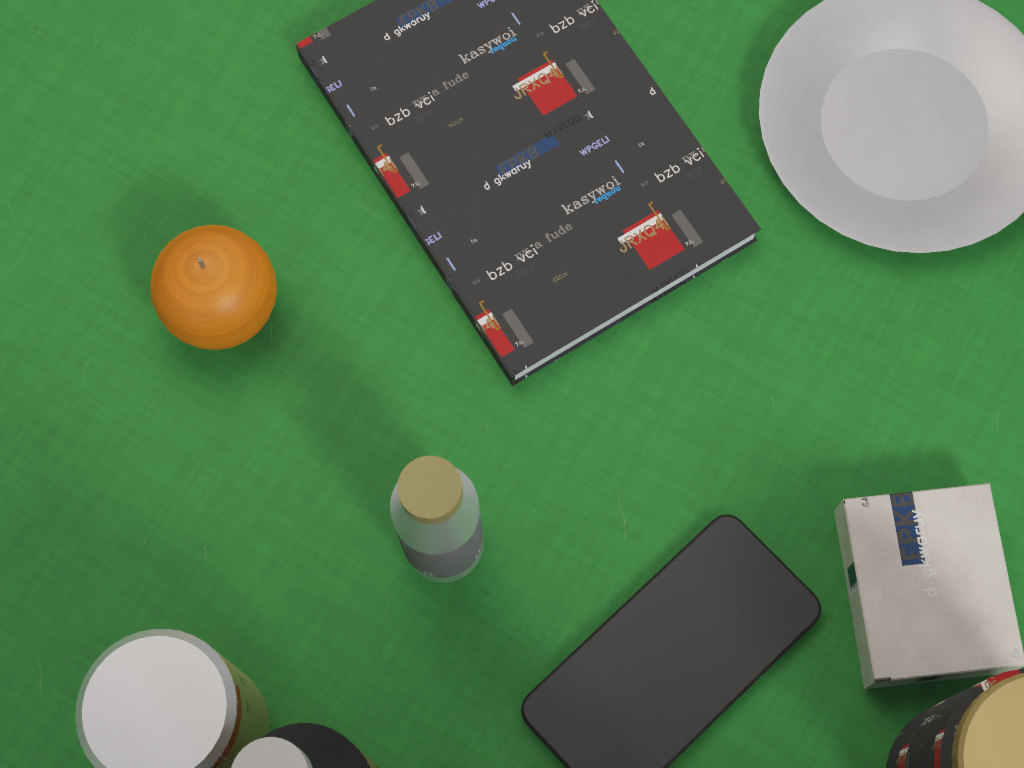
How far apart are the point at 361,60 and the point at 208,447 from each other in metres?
0.240

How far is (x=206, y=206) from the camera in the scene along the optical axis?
95.3 centimetres

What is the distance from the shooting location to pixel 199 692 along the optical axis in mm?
762

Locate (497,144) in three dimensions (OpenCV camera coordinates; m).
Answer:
(-0.008, -0.135, 0.944)

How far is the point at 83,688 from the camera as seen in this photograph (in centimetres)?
76.5

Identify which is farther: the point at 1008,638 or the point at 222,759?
the point at 1008,638

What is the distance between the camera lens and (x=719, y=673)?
0.863m

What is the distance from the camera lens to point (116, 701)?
761 mm

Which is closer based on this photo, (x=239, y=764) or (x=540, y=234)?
(x=239, y=764)

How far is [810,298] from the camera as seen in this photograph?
0.932 metres

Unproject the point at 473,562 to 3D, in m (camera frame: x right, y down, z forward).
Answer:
(-0.020, 0.094, 0.875)

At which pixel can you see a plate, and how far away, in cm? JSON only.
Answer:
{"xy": [900, 120], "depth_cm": 96.0}

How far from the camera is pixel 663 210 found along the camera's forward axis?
0.930 metres

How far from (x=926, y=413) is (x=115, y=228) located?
46.5 cm

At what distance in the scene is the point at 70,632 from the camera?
0.881m

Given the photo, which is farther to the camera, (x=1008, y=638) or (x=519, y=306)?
(x=519, y=306)

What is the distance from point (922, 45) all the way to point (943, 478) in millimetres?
258

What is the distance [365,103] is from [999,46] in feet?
1.202

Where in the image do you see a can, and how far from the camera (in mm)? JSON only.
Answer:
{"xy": [167, 705], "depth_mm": 760}
